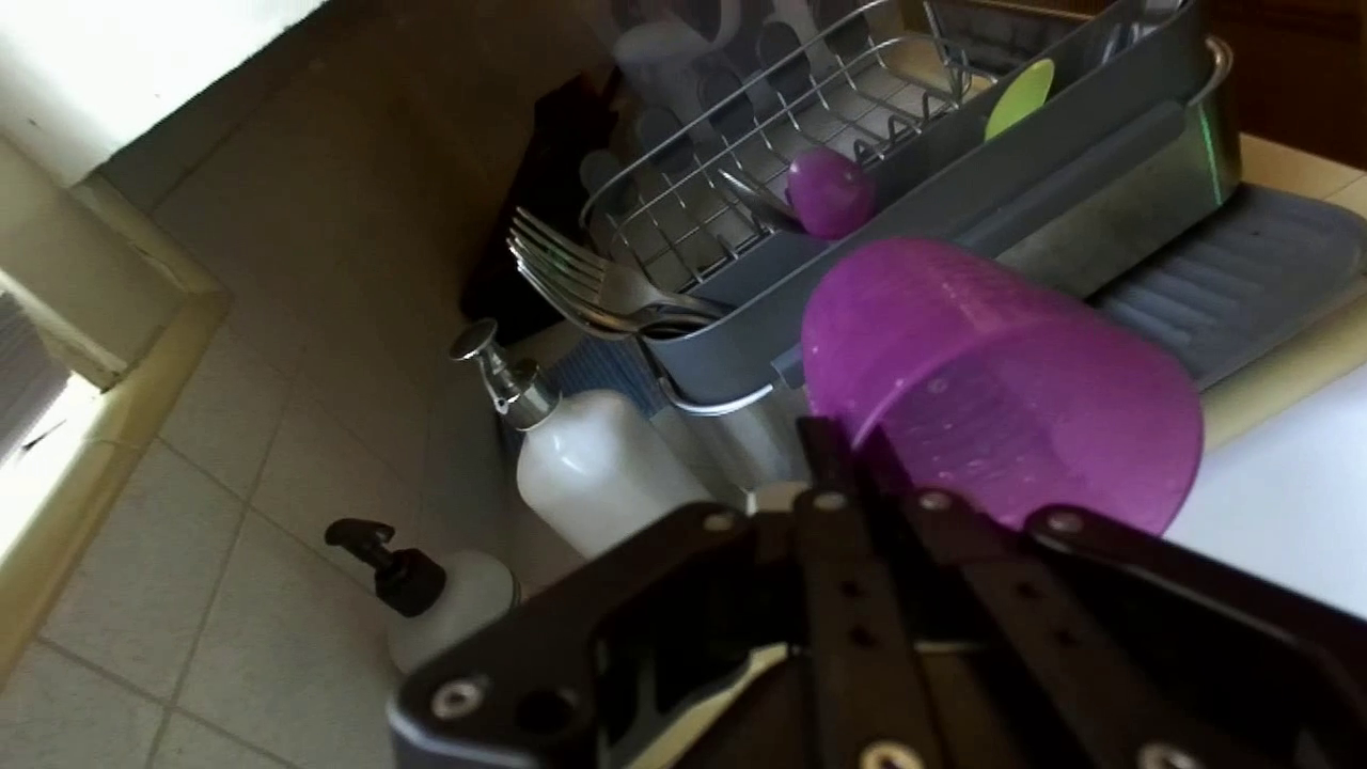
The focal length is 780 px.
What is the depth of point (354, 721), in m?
0.341
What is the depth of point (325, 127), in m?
0.743
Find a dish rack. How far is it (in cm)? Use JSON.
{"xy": [1061, 199], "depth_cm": 36.0}
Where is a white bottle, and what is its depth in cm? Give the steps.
Pixel: (605, 479)
Opposite edges: (517, 474), (613, 392)
Size in pixels = √((613 - 517)² + (474 - 392)²) = 126 px
True size ≈ 6.4 cm
Distance = focal length × true size / size in pixels = 780 × 6.4 / 126 = 39.6 cm
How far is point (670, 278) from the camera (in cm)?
68.0
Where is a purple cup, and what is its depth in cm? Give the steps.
Pixel: (828, 179)
Opposite edges: (795, 212), (863, 171)
Size in pixels = √((863 - 795)² + (212 - 171)²) = 79 px
True size ≈ 3.4 cm
Distance = focal length × true size / size in pixels = 780 × 3.4 / 79 = 33.6 cm
